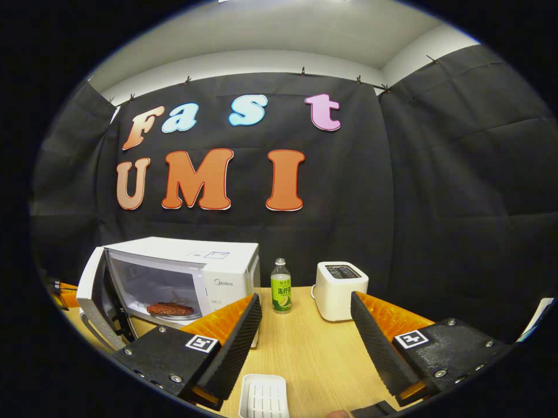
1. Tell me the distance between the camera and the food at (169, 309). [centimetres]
35.5 cm
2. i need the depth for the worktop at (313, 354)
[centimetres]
28.1 cm
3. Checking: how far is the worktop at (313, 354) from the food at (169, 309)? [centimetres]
37.1 cm
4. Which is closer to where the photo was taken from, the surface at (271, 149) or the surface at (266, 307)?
the surface at (266, 307)
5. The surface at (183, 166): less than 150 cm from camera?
yes
